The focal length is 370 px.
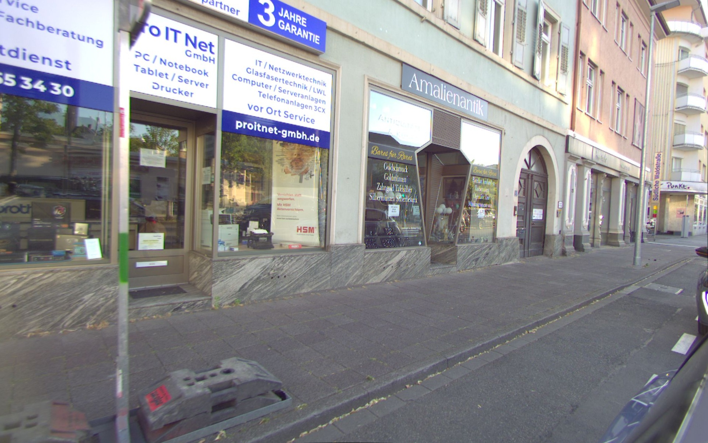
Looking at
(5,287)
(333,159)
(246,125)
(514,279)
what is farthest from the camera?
(514,279)

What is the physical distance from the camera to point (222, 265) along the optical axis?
4537 millimetres

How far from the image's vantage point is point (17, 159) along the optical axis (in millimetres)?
13989

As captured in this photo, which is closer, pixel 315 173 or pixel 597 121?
pixel 315 173

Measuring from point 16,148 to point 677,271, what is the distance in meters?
20.6

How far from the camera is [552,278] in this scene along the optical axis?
7494 millimetres

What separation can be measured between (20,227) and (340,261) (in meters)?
3.98

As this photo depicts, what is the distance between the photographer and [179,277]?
16.6ft

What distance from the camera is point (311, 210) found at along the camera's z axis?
230 inches

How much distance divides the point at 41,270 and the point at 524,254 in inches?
429

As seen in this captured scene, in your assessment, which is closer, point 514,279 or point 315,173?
point 315,173

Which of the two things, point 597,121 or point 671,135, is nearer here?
point 597,121

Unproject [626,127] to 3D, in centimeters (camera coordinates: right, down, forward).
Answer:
(1236, -382, 1632)

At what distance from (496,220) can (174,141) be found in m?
9.29

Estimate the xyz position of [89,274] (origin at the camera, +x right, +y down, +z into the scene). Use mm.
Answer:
(-2602, 548, 3667)

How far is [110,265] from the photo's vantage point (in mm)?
3775

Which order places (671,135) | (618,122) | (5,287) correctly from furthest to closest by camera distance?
(671,135), (618,122), (5,287)

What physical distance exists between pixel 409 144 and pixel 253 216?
11.2 ft

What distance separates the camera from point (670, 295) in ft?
22.0

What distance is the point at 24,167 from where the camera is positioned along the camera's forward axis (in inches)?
564

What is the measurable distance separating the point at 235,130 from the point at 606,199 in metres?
18.0

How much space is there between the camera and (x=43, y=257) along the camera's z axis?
357 centimetres

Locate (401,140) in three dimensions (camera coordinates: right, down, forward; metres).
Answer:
(1.12, -1.58, 7.84)
